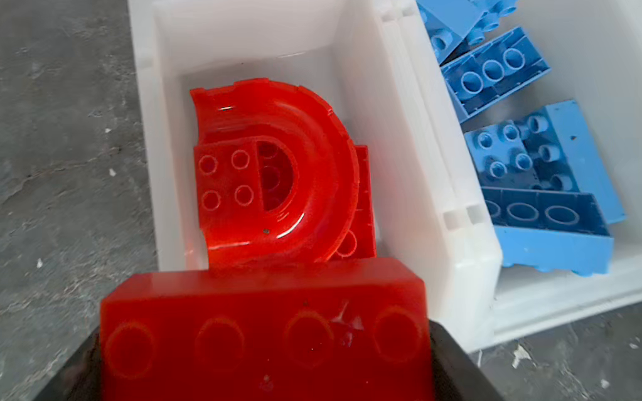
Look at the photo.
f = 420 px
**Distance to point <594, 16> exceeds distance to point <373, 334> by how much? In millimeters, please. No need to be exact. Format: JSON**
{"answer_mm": 136}

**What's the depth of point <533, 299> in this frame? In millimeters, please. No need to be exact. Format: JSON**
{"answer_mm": 219}

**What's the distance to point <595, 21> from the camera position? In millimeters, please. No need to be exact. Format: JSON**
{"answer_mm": 223}

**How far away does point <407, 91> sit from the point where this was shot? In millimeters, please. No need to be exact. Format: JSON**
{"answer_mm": 185}

